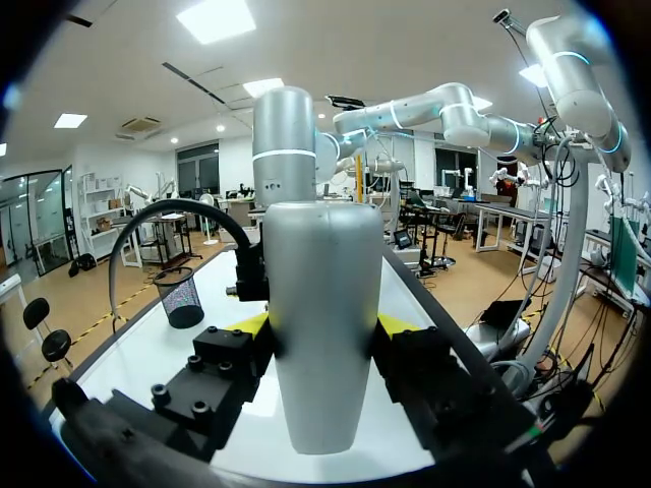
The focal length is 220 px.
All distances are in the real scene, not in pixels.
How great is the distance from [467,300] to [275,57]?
3.38 meters

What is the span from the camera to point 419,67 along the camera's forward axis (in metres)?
1.99

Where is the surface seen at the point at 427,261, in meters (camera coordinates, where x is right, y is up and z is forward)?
(1.258, -0.293, 2.424)

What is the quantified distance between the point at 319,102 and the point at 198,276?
3.96 meters

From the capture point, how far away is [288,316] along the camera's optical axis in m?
0.09

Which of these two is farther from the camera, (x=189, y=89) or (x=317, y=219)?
(x=189, y=89)

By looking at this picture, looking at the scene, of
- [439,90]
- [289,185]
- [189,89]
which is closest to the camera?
[289,185]

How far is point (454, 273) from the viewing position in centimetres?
219.6

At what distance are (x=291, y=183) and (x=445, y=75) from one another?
3.32 m

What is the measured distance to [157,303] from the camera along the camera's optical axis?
1.249ft

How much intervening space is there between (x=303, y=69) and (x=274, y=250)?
3.18 metres

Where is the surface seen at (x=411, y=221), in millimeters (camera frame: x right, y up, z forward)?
(1116, 218, 2629)

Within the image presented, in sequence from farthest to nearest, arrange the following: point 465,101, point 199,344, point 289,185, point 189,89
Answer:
point 189,89 > point 465,101 > point 289,185 > point 199,344

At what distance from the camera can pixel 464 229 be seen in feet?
11.94

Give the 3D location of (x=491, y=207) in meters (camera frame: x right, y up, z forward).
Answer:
(2.574, 0.465, 2.572)

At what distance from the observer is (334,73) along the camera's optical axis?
2417 mm

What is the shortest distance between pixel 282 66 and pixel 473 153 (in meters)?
5.53

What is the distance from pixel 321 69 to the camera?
7.508 feet

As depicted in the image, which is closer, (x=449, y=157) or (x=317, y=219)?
(x=317, y=219)

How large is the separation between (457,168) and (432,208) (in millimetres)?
4033

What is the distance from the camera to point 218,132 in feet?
14.81

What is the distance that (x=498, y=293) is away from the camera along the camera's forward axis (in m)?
1.62

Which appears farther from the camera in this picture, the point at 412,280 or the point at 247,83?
the point at 247,83
